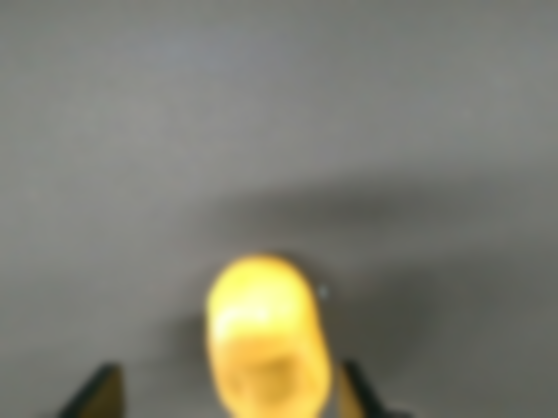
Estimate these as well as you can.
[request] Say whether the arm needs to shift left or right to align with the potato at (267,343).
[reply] right
